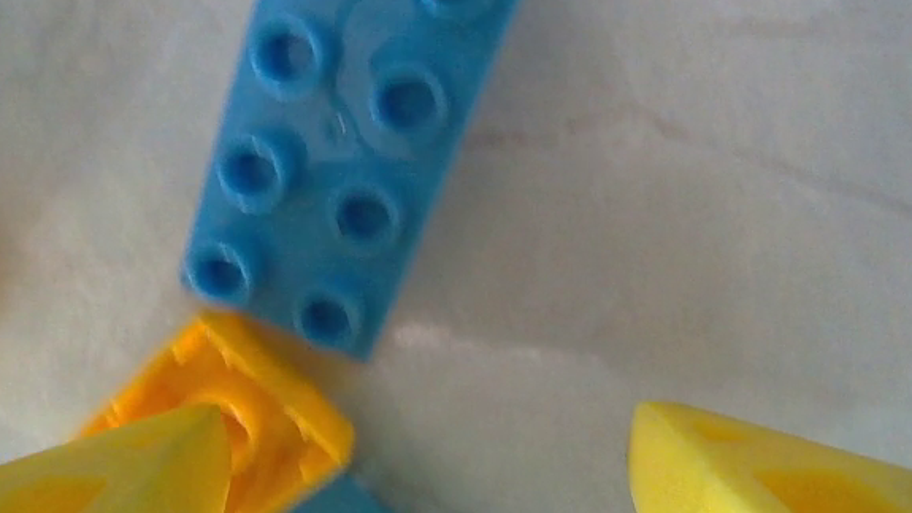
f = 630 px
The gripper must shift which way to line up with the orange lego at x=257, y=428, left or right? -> left
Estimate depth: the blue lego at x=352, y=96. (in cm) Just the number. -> 8
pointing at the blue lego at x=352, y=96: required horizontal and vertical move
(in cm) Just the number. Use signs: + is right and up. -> -1, 5
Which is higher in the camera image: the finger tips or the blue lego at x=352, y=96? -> the blue lego at x=352, y=96
